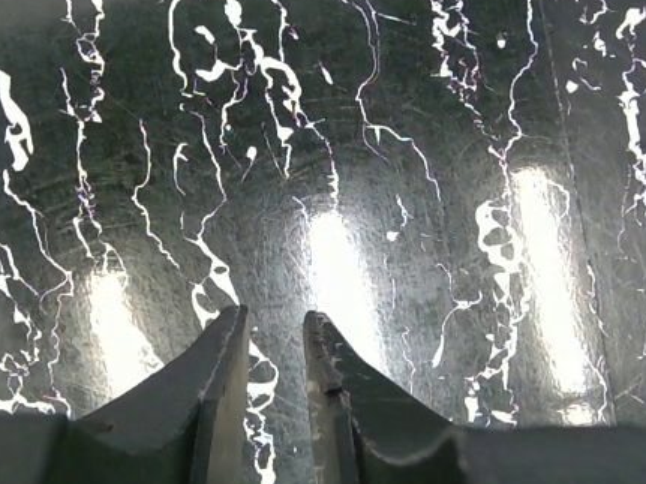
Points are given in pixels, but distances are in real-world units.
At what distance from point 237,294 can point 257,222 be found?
0.041 meters

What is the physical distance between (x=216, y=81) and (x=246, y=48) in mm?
24

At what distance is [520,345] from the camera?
346 mm

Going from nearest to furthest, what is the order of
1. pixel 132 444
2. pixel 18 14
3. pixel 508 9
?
pixel 132 444, pixel 18 14, pixel 508 9

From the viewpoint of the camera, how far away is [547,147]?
1.131 ft

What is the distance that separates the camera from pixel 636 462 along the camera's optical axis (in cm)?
3.3

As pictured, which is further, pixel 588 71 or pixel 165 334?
pixel 588 71

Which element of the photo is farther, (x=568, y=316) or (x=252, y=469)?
(x=568, y=316)

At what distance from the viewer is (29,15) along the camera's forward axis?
0.963 ft

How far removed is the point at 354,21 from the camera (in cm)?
32.3

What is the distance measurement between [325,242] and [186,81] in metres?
0.115

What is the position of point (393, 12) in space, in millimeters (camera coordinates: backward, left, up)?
(-326, -39, 127)

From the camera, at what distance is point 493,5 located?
336 millimetres

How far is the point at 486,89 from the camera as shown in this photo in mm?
337

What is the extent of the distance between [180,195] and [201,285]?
50 mm

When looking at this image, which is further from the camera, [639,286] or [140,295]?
[639,286]

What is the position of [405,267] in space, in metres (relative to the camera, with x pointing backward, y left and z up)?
(-0.333, -0.046, -0.014)

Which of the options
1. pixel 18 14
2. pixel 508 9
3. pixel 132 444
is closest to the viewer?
pixel 132 444

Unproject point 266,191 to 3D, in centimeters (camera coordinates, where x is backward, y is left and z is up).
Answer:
(-31.8, 3.1, 2.8)

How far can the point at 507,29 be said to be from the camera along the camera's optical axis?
33.8 centimetres

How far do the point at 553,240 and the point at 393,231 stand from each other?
3.78 inches

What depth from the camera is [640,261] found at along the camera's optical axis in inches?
14.07

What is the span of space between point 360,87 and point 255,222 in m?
0.094
